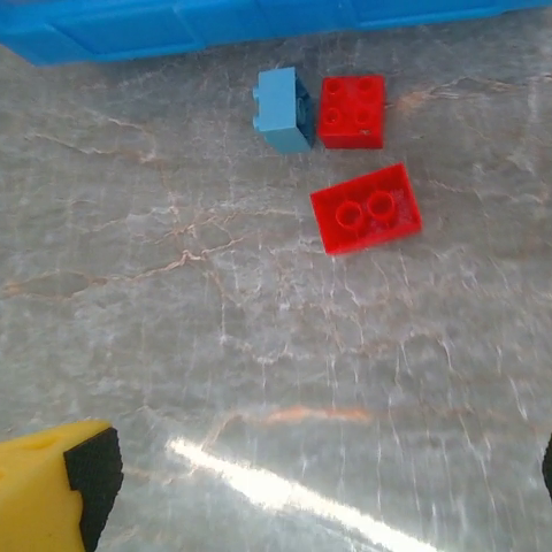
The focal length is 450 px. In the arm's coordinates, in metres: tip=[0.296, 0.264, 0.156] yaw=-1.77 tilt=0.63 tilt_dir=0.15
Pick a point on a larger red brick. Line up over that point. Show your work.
Larger red brick: at (366, 207)
Where the gripper would land: (398, 375)
Error right in the image: about -0.012 m
Error up in the image: about 0.082 m
Image right, in the arm's axes = (cos(yaw), sin(yaw)) = (cos(-1.77), sin(-1.77)) = (-0.198, -0.980)
Image up, in the arm's axes = (-sin(yaw), cos(yaw)) = (0.980, -0.198)
Move = error right * image right + error up * image up = -0.012 * (-0.198, -0.980) + 0.082 * (0.980, -0.198) = (0.083, -0.004) m
Goal = tip + move = (0.296, 0.264) + (0.083, -0.004) = (0.379, 0.260) m
Length of the move = sqrt(0.083^2 + (-0.004)^2) = 0.083 m
Lined up already (within 0.02 m)? 0.083 >= 0.02, so no
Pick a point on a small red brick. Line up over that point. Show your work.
Small red brick: at (352, 112)
Where the gripper would land: (398, 375)
Error right in the image: about -0.017 m
Error up in the image: about 0.132 m
Image right, in the arm's axes = (cos(yaw), sin(yaw)) = (cos(-1.77), sin(-1.77)) = (-0.198, -0.980)
Image up, in the arm's axes = (-sin(yaw), cos(yaw)) = (0.980, -0.198)
Move = error right * image right + error up * image up = -0.017 * (-0.198, -0.980) + 0.132 * (0.980, -0.198) = (0.133, -0.009) m
Goal = tip + move = (0.296, 0.264) + (0.133, -0.009) = (0.429, 0.255) m
Length of the move = sqrt(0.133^2 + (-0.009)^2) = 0.133 m
Lined up already (within 0.02 m)? 0.133 >= 0.02, so no
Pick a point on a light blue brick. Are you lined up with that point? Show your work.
Light blue brick: at (283, 109)
Where the gripper would land: (398, 375)
Error right in the image: about -0.050 m
Error up in the image: about 0.131 m
Image right, in the arm's axes = (cos(yaw), sin(yaw)) = (cos(-1.77), sin(-1.77)) = (-0.198, -0.980)
Image up, in the arm's axes = (-sin(yaw), cos(yaw)) = (0.980, -0.198)
Move = error right * image right + error up * image up = -0.050 * (-0.198, -0.980) + 0.131 * (0.980, -0.198) = (0.138, 0.023) m
Goal = tip + move = (0.296, 0.264) + (0.138, 0.023) = (0.434, 0.287) m
Length of the move = sqrt(0.138^2 + 0.023^2) = 0.140 m
Lined up (within 0.02 m)? 0.140 >= 0.02, so no
